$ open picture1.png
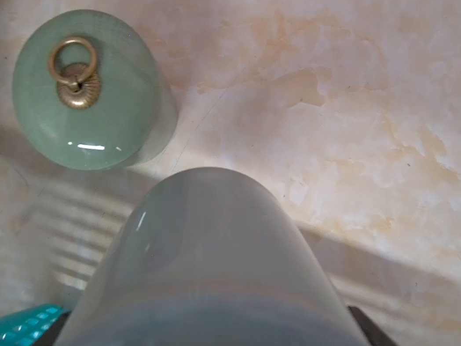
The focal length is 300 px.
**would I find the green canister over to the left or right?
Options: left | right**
left

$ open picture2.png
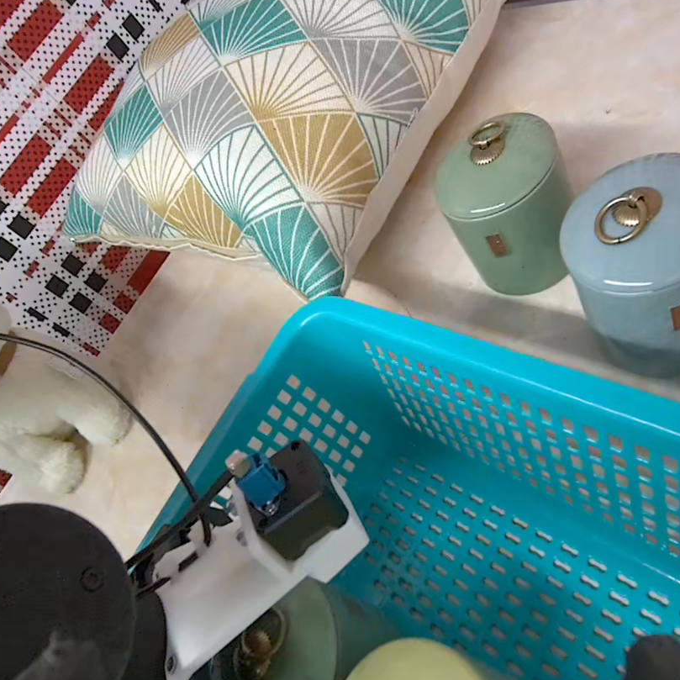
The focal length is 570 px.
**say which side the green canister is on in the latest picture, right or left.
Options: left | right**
right

